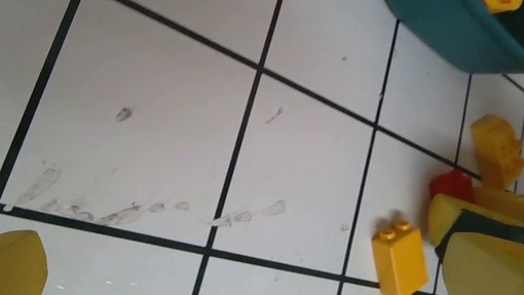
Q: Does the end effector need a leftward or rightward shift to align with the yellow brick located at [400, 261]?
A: Right.
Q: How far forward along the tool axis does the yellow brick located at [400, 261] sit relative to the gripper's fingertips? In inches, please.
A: 4.7 in.
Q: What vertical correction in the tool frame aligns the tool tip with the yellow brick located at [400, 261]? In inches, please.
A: 5.2 in down.
